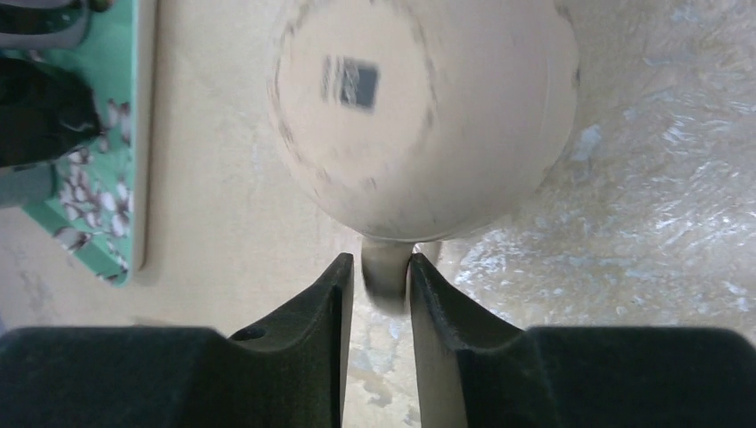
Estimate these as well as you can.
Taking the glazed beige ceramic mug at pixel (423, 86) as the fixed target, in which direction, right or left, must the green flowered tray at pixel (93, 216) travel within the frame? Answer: right
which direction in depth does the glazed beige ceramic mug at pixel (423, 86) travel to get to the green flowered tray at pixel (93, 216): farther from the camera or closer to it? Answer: farther
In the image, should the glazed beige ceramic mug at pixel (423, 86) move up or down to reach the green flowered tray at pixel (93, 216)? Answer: down
